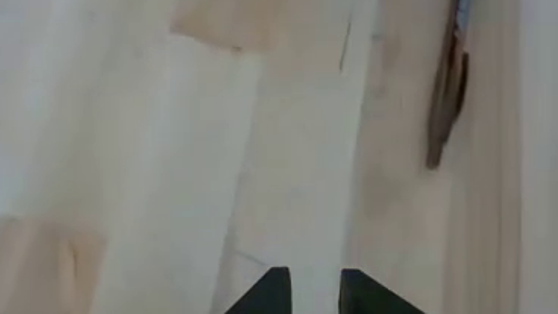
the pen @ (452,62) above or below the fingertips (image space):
above
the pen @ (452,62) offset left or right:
right 7.7 cm
